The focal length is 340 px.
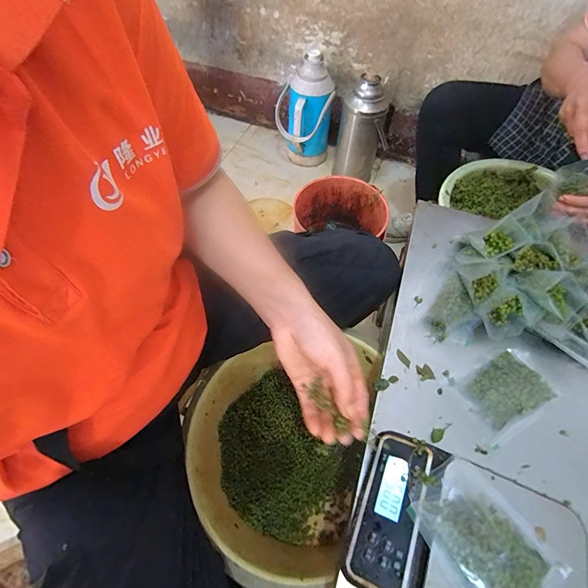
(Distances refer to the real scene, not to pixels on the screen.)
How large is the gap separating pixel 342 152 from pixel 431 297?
81.5cm

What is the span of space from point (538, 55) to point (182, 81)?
111.7cm

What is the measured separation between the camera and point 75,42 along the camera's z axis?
20.0 centimetres

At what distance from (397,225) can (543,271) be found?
2.214 feet

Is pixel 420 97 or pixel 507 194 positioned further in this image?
pixel 420 97

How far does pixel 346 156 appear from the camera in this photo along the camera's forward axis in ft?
3.836

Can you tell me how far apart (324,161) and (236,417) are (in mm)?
1040

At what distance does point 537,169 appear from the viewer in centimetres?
81.5

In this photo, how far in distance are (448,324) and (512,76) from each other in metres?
0.946

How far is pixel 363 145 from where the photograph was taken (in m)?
1.137

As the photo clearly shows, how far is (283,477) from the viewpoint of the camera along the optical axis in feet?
1.907

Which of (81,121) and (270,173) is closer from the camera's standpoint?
(81,121)

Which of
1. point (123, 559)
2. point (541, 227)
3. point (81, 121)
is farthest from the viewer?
point (541, 227)

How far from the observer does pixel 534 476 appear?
1.372 ft

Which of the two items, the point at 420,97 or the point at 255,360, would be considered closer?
the point at 255,360

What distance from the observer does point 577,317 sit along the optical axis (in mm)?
457

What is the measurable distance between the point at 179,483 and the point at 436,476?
0.997 ft

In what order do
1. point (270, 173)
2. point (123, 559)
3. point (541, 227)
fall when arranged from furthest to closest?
1. point (270, 173)
2. point (541, 227)
3. point (123, 559)

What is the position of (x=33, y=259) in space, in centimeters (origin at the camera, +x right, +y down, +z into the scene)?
(-16.5, -2.2, 22.0)

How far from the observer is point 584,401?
46.5cm

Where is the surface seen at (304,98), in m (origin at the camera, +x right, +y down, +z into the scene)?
(0.034, -0.636, 1.087)

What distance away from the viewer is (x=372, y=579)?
0.344 m

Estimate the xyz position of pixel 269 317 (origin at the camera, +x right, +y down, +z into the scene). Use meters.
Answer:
(-0.026, 0.025, 0.380)
